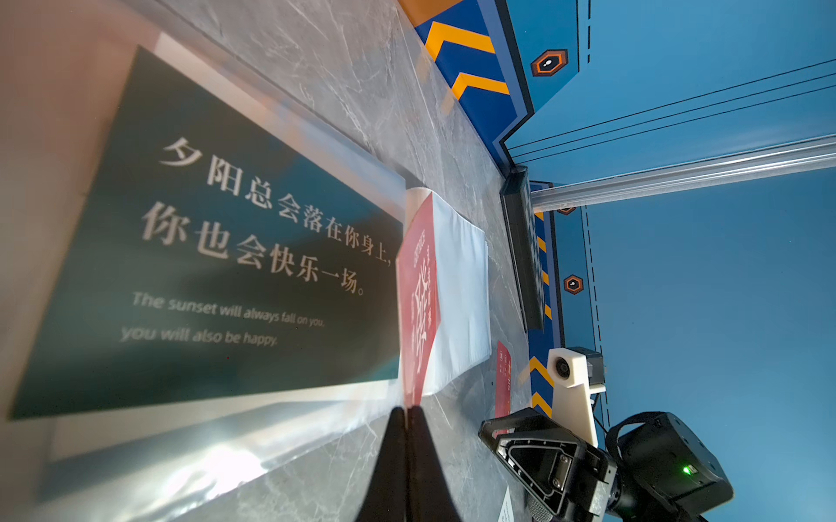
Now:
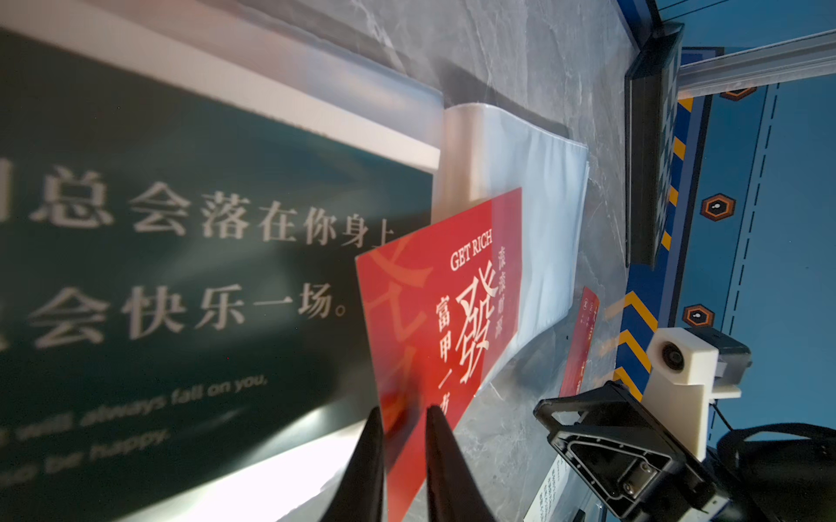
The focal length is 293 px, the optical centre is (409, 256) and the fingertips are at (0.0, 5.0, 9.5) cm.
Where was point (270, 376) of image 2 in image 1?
[325, 322]
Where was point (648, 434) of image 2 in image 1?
[560, 432]
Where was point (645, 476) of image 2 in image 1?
[565, 467]
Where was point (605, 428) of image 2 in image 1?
[532, 431]
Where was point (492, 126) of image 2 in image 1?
[432, 202]
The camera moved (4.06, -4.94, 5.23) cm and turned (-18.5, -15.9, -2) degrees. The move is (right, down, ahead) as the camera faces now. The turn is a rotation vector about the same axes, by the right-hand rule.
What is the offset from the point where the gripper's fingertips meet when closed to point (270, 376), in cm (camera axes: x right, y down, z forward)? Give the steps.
Same point in image 1: (325, 322)
Lens distortion: small
Without the rotation = (325, 322) rotated by (18.5, 15.9, 2) degrees = (409, 224)
Shift in y = 224 - 376 = -152 px
Pixels from centre = 224 - 256 = -32 px
Depth = (focal length * move down - pixels from centre * move ahead) / shift = (293 * (-4.94) - (-32) * 5.23) / (-152) = (-1447.42 - (-167.36)) / (-152) = -1280.06 / (-152) = 8.4 cm
Right of the camera ~ -4.0 cm
Down from the camera ~ 3.2 cm
Offset = (right, down, depth) - fingertips = (-4.0, 3.2, 8.4) - (0.0, 5.0, 9.5) = (-4.0, -1.8, -1.1) cm
Between the fingers? no
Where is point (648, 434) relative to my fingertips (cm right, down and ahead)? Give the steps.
Same point in image 1: (560, 432)
Lens distortion: small
Without the rotation = (560, 432) rotated by (18.5, 15.9, 2) degrees = (645, 347)
Shift in y = 347 - 434 = -87 px
Pixels from centre = 347 - 256 = 91 px
Depth = (focal length * move down - pixels from centre * move ahead) / shift = (293 * (-4.94) - 91 * 5.23) / (-87) = (-1447.42 - 475.93) / (-87) = -1923.35 / (-87) = 22.1 cm
Right of the camera ~ 18.1 cm
Down from the camera ~ 12.6 cm
Offset = (right, down, depth) - fingertips = (18.1, 12.6, 22.1) - (0.0, 5.0, 9.5) = (18.1, 7.6, 12.6) cm
Between the fingers? no
